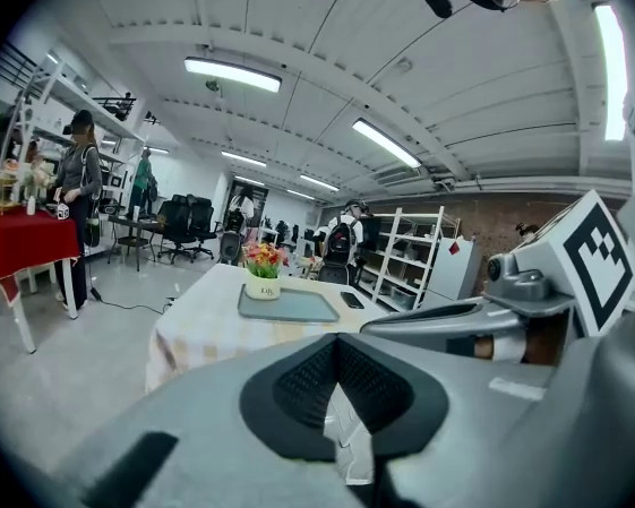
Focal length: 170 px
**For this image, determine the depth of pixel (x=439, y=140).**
1.89 m

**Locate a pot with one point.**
(x=265, y=275)

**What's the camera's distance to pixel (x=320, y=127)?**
2.61 m

